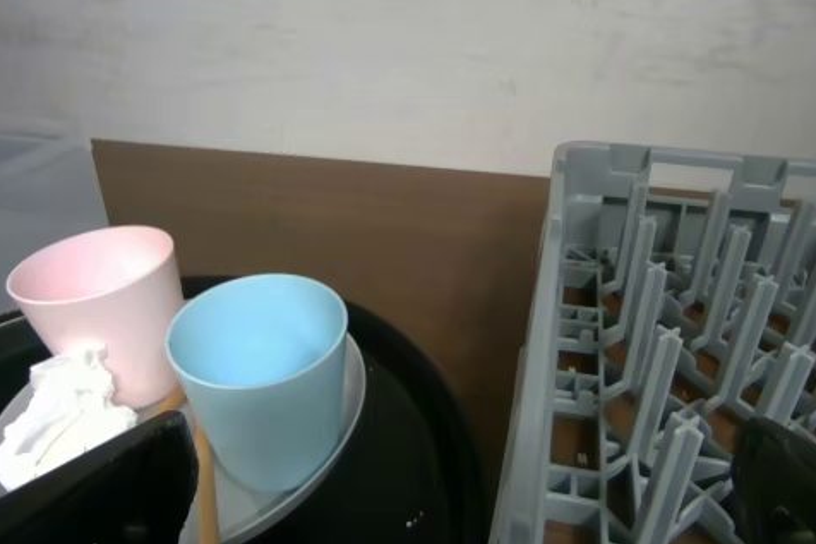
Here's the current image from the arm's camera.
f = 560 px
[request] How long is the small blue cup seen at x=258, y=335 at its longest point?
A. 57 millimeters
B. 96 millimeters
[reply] B
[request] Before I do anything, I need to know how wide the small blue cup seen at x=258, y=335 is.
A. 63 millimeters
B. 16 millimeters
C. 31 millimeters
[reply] A
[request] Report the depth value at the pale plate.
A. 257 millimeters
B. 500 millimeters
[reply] A
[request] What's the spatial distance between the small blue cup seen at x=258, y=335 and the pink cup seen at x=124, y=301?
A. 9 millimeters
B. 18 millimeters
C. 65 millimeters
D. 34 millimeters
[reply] C
